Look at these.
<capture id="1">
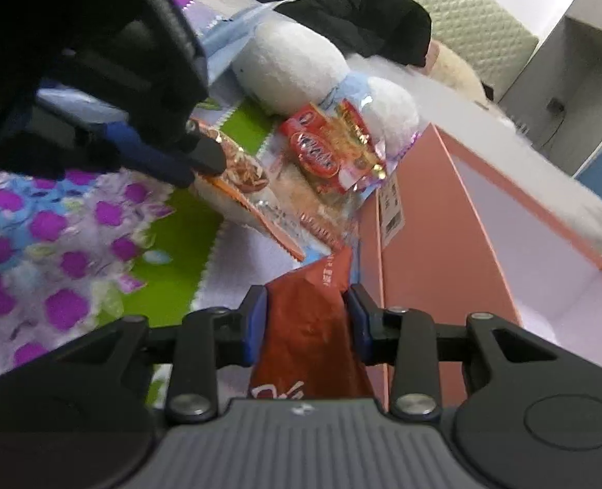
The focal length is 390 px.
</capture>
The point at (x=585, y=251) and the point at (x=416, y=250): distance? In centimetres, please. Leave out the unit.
31.3
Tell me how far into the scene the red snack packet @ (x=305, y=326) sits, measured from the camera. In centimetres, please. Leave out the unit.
12.2
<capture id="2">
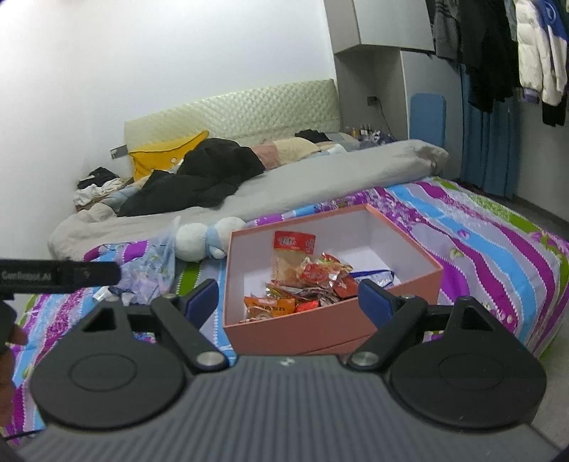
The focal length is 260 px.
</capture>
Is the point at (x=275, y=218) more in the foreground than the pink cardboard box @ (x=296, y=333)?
nope
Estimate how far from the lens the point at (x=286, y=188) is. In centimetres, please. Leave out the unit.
94.5
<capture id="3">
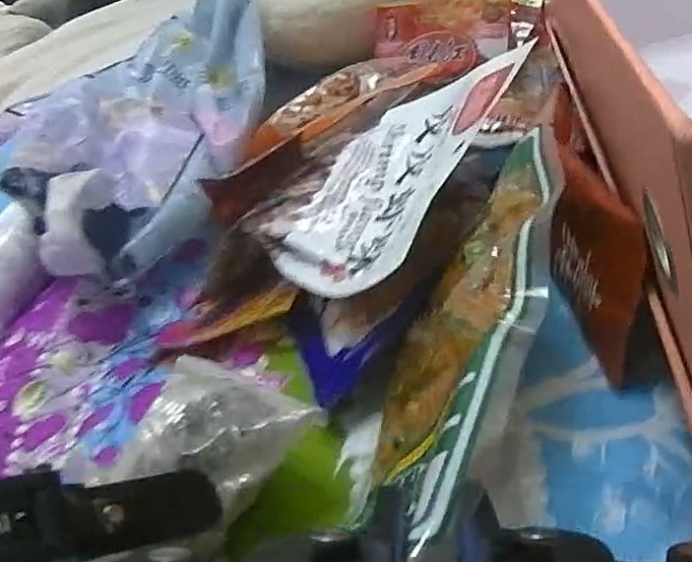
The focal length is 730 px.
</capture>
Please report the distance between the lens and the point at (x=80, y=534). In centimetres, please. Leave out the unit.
14.2
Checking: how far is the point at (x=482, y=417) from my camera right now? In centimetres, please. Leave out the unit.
14.5
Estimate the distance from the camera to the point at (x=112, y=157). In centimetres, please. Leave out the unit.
44.3
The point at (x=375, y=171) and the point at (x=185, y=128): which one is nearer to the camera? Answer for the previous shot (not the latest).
point at (x=375, y=171)
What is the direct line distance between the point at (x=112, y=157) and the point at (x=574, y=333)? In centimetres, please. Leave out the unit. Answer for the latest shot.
31.5
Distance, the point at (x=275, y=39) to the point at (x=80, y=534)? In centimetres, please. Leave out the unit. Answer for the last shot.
37.8
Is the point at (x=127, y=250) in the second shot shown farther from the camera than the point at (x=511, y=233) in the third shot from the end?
yep
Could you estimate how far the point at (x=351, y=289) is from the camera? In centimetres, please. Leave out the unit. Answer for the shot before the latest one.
46.6
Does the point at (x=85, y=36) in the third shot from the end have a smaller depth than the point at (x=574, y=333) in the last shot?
yep
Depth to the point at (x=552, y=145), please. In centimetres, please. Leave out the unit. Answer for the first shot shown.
180.7
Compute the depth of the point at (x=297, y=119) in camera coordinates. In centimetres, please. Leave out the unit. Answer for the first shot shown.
37.0
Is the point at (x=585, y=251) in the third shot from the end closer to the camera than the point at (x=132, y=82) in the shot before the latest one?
yep
